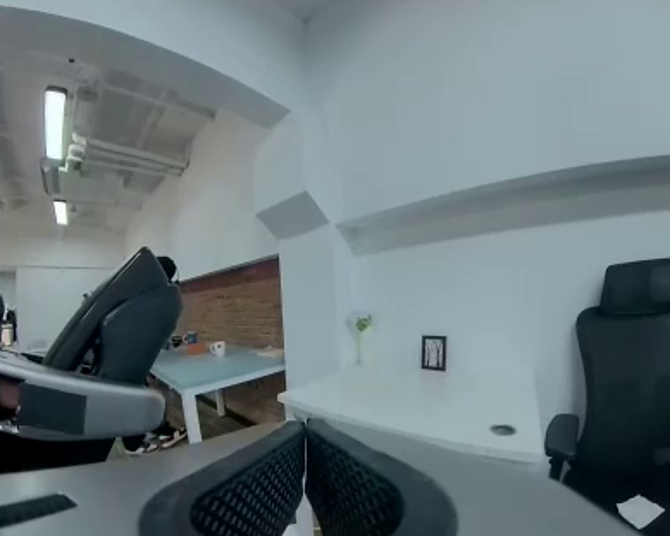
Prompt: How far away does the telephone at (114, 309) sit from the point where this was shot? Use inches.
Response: 5.0 in

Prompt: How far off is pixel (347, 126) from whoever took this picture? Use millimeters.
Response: 1256 mm

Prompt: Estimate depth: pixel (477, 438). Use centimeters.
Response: 48.3 cm

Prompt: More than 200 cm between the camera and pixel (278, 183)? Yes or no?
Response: no

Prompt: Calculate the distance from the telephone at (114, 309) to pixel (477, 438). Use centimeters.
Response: 68.5 cm

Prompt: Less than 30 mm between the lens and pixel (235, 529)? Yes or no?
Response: no

